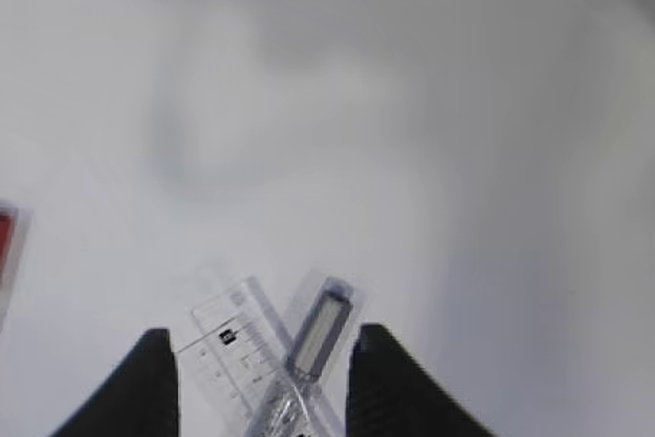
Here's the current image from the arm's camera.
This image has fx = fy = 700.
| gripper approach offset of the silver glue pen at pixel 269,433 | 10 centimeters. |
